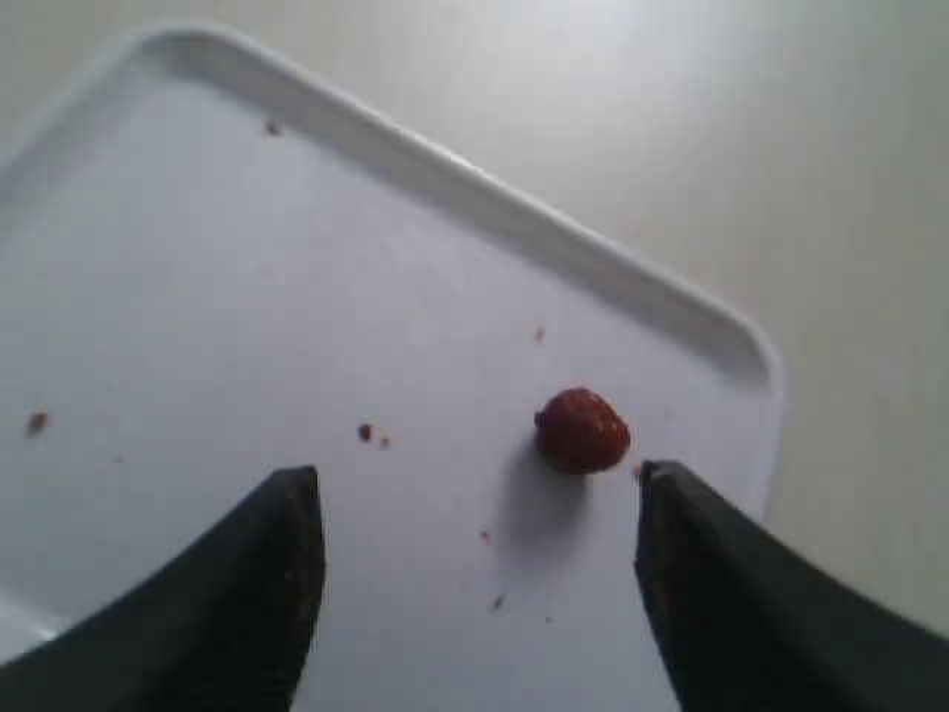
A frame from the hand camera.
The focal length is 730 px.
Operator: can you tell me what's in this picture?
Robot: a small dark red lump and some scattered crumbs sit on a white tray on a pale surface, with two dark gripper fingers at the bottom.
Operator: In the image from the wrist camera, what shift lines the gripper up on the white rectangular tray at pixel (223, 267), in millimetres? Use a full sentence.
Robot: You point straight at the white rectangular tray at pixel (223, 267) after moving 79 millimetres to the left and 7 millimetres up.
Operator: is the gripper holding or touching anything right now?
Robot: no, its fingers are open and not holding anything.
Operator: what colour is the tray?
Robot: white
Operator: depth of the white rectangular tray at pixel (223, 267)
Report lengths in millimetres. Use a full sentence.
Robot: Judging by eye, the white rectangular tray at pixel (223, 267) is 229 millimetres from the camera.
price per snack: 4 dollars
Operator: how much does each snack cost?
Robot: 4 dollars
